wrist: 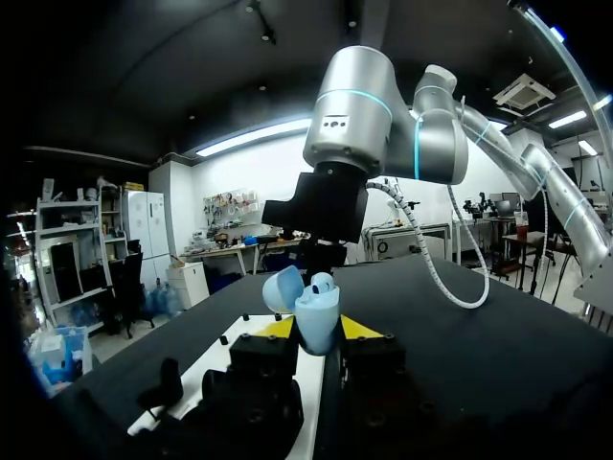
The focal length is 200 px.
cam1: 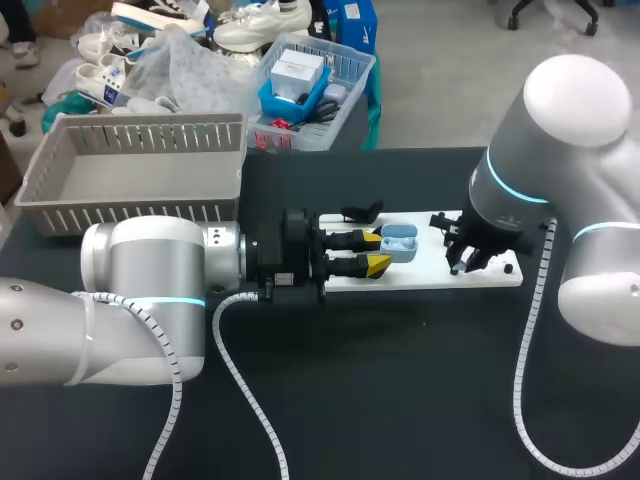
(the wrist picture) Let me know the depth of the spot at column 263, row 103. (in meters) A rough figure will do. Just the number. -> 2.7
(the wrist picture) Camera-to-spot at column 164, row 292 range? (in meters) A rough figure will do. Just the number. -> 2.0
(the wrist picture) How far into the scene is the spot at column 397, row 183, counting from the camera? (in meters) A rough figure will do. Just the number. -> 2.7
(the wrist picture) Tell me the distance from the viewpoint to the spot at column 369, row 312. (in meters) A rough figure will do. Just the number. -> 0.3
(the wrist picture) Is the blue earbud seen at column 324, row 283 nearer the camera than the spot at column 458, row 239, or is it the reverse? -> blue earbud seen at column 324, row 283
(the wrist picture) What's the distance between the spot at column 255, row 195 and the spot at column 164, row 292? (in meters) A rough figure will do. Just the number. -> 2.1
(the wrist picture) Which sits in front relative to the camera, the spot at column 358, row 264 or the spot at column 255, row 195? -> spot at column 358, row 264
